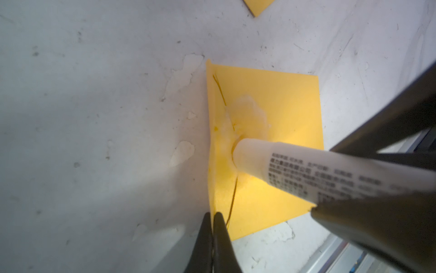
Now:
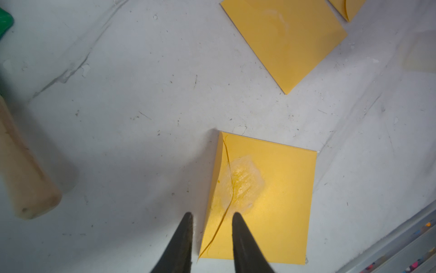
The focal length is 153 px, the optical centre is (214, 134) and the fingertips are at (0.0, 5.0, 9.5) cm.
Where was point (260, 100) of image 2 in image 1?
[222, 20]
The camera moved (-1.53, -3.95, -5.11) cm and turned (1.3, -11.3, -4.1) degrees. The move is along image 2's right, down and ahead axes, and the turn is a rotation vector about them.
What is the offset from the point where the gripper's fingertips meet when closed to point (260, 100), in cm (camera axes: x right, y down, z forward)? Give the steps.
Same point in image 1: (222, 20)
Lens distortion: small
Without the rotation = (222, 20) rotated by (-1.3, 11.3, 4.1) degrees = (261, 23)
Parallax in y = 23 − 100 = -77 px
Pixels from centre = 23 − 134 = -111 px
Depth = (focal length × move down − pixels from centre × move ahead) / parallax = (153 × (-3.95) − (-111) × (-5.11)) / (-77) = (-604.35 − 567.21) / (-77) = -1171.56 / (-77) = 15.2 cm
Right of the camera ≈ 4.6 cm
Down from the camera ≈ -3.1 cm
From the fingertips = (right, down, depth) − fingertips = (4.6, -3.1, 15.2) − (0.0, 5.0, 9.5) = (4.6, -8.1, 5.7) cm
Would closing now pinch that exact spot? no
